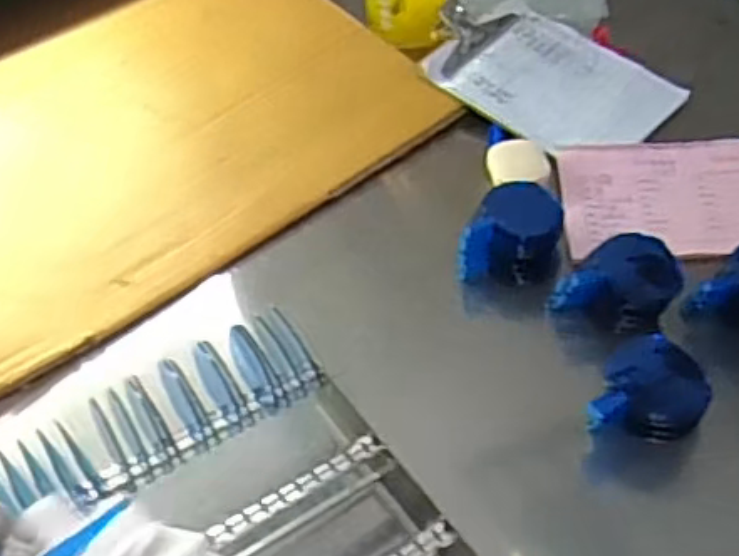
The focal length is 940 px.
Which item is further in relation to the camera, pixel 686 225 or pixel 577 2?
pixel 577 2

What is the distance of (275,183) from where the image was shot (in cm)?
84.6

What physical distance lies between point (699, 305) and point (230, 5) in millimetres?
588

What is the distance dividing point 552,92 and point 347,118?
19.5cm

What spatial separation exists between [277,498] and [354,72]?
0.496 meters

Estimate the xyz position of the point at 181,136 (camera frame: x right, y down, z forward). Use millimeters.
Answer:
(-179, -135, 902)

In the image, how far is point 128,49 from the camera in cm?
98.4

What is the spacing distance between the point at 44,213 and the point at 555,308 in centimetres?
46.0

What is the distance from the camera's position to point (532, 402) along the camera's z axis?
1279mm

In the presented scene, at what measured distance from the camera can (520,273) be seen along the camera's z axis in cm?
76.8

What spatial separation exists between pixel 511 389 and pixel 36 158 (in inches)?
27.89

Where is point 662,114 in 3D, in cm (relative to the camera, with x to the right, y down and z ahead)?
(26.8, -14.9, 86.6)

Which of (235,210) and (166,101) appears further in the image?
(166,101)

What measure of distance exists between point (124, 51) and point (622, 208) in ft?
1.750

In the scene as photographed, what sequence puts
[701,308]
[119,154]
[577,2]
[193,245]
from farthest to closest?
[577,2] → [119,154] → [193,245] → [701,308]

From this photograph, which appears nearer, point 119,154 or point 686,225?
point 686,225

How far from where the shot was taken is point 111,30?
3.289 ft

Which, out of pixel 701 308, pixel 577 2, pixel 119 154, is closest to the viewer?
pixel 701 308

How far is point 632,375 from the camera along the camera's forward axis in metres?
0.739

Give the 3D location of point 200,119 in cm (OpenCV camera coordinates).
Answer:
(-16.4, -15.3, 91.3)

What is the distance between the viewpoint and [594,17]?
38.32 inches

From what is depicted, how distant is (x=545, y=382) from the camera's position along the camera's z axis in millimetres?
1266

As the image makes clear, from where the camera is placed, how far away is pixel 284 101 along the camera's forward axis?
3.019 ft
